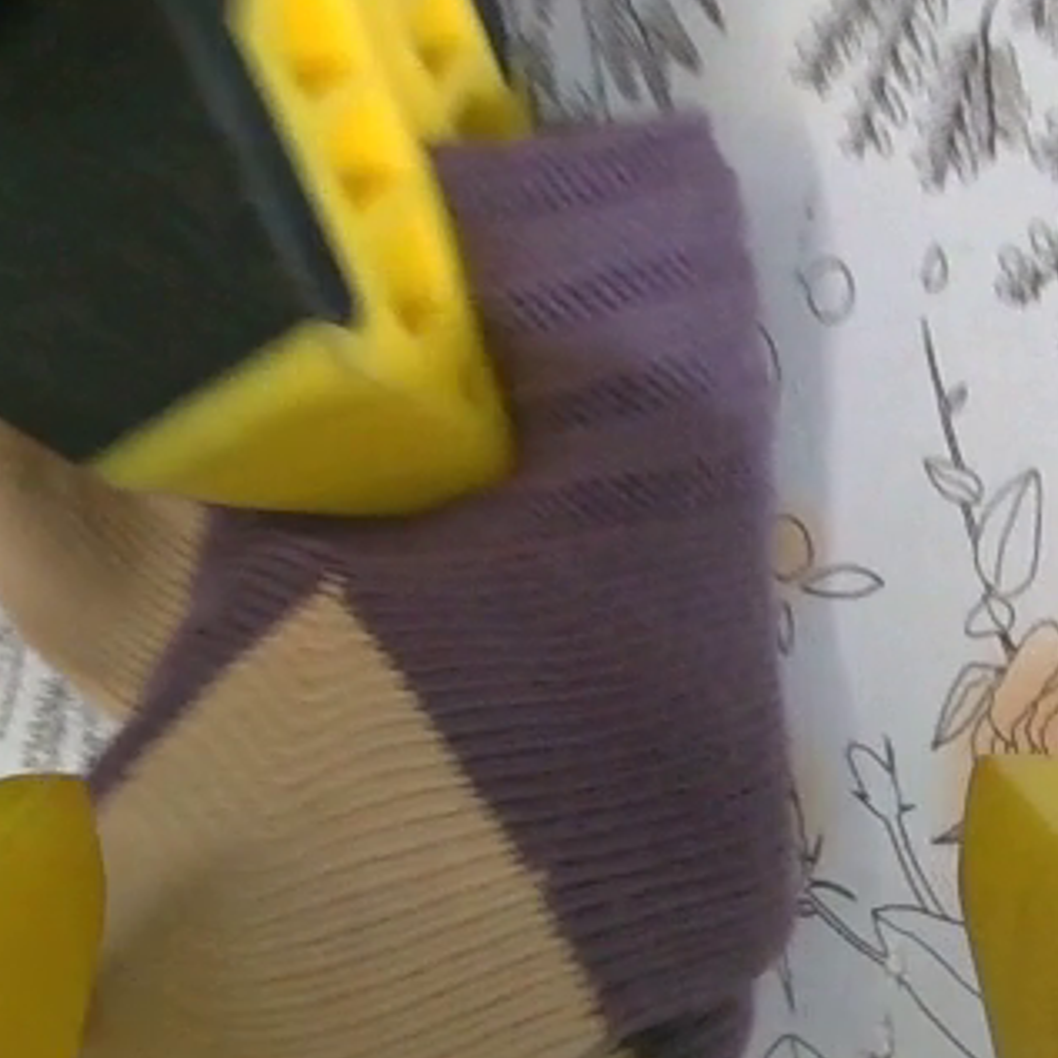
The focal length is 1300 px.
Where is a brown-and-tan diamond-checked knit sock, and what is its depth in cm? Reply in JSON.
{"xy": [442, 785], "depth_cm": 10.6}
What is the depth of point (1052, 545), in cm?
12.1
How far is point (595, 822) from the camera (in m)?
0.11
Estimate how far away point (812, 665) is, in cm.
13.5
